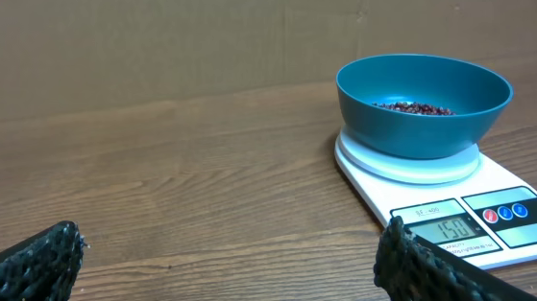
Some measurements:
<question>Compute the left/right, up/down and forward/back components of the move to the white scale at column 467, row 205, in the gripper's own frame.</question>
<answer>Right 8.5 in / down 4.6 in / forward 6.1 in</answer>
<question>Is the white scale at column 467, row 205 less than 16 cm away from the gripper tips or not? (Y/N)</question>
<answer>N</answer>
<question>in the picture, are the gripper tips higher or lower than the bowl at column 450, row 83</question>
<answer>Lower</answer>
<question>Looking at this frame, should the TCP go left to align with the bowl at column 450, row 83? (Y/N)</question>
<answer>N</answer>
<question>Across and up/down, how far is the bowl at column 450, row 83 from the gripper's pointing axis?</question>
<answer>Right 10.5 in / down 1.8 in</answer>
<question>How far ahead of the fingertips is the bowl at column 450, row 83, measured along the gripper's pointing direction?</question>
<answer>Approximately 11.7 in</answer>
